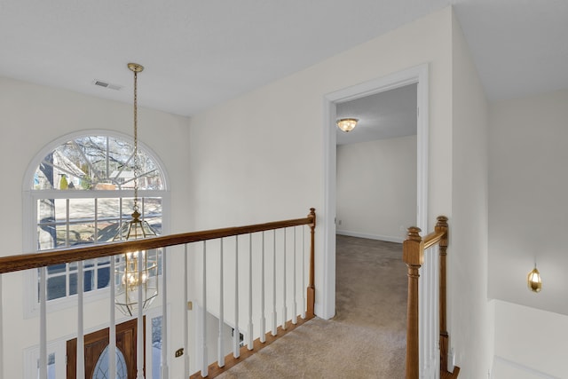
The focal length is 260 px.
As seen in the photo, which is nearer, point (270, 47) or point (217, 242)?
point (270, 47)

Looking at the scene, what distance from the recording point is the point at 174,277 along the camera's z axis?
419 cm

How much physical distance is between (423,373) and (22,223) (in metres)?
4.14

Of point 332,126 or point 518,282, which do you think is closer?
point 332,126

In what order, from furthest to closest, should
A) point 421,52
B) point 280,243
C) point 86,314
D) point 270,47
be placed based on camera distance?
point 86,314 > point 280,243 > point 270,47 > point 421,52

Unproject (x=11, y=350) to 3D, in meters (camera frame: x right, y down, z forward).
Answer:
(-3.03, 1.79, 2.91)

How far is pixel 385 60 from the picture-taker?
206 cm

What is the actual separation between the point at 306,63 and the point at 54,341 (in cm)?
434

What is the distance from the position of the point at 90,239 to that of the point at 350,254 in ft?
13.2

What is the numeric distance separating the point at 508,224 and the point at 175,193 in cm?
502

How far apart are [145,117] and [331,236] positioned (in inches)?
132

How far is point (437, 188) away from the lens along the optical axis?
1.79 meters

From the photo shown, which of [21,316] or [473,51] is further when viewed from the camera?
[21,316]

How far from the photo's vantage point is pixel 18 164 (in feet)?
9.78

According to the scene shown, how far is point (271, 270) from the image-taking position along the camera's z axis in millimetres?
3000

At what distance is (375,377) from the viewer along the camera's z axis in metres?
1.66

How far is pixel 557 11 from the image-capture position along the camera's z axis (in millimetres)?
1822

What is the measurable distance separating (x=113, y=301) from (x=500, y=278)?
186 inches

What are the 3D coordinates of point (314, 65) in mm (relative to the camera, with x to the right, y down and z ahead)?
(297, -1205, 2533)

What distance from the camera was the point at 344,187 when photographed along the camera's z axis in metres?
6.55

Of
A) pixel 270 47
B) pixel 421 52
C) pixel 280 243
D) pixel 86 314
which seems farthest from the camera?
pixel 86 314

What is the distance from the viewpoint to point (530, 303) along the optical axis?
3.60m

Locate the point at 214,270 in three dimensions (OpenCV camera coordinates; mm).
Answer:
(-1013, 1174, 3797)
